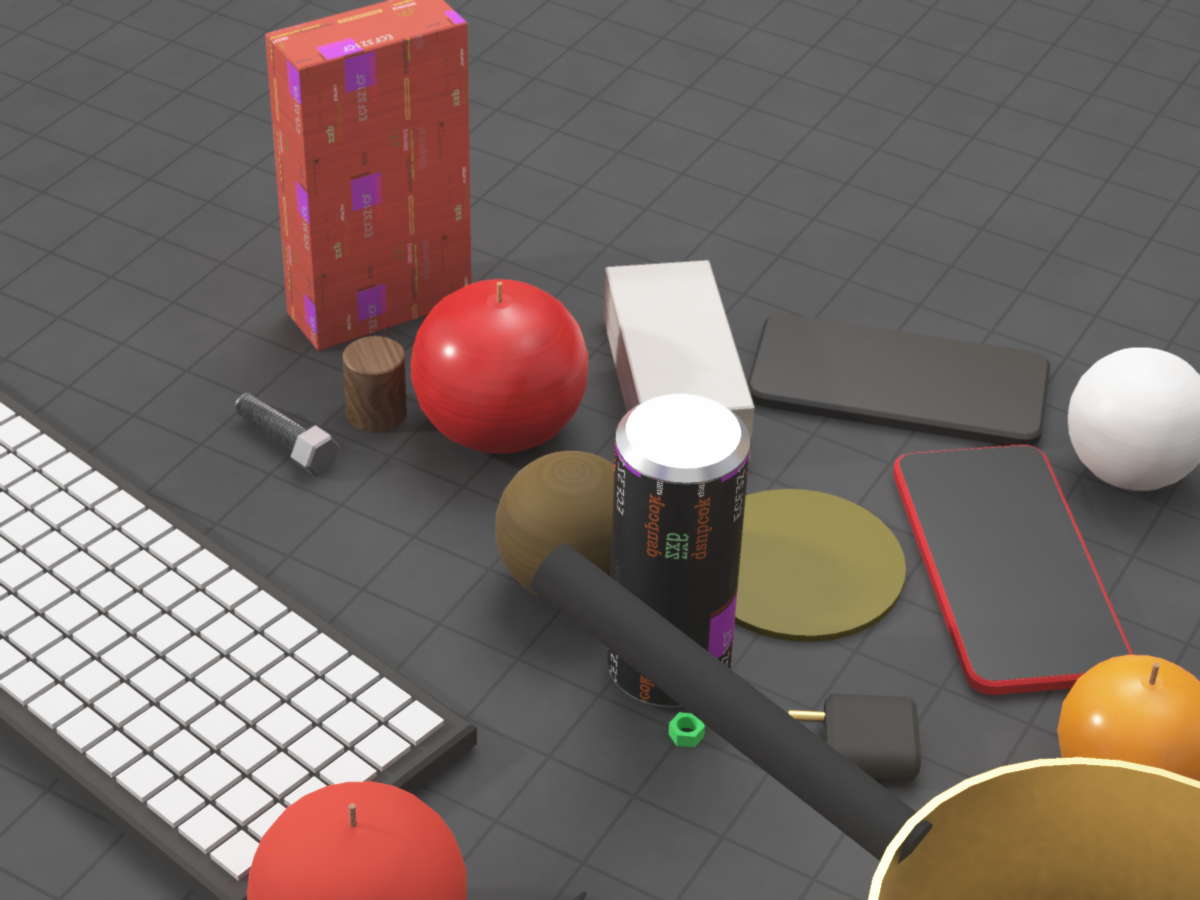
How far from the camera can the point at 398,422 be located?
111.5 centimetres

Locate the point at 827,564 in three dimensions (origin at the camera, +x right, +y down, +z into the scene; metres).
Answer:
(0.103, 0.052, 1.044)

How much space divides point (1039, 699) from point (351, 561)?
1.016 ft

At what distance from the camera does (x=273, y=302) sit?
1189mm

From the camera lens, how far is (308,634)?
38.74 inches

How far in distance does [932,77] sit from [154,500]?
22.35 inches

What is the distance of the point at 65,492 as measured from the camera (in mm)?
1053

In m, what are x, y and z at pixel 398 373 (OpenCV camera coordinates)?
(-0.095, -0.036, 1.097)

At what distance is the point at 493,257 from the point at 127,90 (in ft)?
0.881

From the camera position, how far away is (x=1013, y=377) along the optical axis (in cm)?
114.3

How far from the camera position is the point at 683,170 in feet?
4.235

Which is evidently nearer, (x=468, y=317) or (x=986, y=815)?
(x=986, y=815)

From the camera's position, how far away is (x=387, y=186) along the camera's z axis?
3.675 feet

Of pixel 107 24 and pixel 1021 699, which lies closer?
pixel 1021 699

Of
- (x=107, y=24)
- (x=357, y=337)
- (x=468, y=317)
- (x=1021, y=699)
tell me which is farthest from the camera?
(x=107, y=24)

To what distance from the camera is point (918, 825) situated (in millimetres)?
812

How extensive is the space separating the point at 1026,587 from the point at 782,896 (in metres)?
0.206
